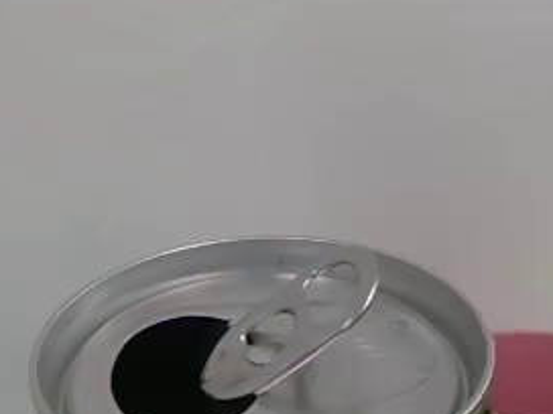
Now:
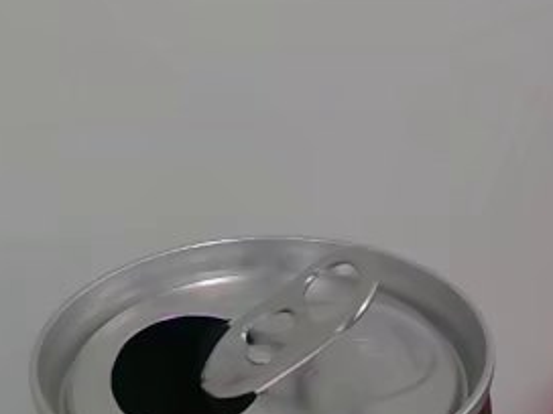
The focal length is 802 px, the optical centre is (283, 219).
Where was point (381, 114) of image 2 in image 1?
[262, 157]
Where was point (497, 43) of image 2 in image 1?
[338, 119]
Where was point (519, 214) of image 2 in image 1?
[360, 237]
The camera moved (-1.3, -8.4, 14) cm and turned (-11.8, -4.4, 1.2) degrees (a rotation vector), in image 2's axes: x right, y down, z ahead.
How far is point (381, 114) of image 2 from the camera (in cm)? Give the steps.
In image 1: (262, 157)
Lens distortion: small
Corrected for the turn = (262, 157) rotated by (11.8, 4.4, -1.2) degrees = (321, -15)
Parallax in y = -15 - 114 = -129 px
Pixels from centre = -15 - 219 = -234 px
Depth = (focal length * move down - pixels from centre * move ahead) / parallax = (802 * (-8.4) - (-234) * 14) / (-129) = (-6736.8 - (-3276)) / (-129) = -3460.8 / (-129) = 26.8 cm
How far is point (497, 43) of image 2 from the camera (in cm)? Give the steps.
In image 1: (338, 119)
Lens distortion: small
Corrected for the turn = (338, 119) rotated by (11.8, 4.4, -1.2) degrees = (401, -59)
Parallax in y = -59 - 43 = -102 px
Pixels from centre = -59 - 219 = -278 px
Depth = (focal length * move down - pixels from centre * move ahead) / parallax = (802 * (-8.4) - (-278) * 14) / (-102) = (-6736.8 - (-3892)) / (-102) = -2844.8 / (-102) = 27.9 cm
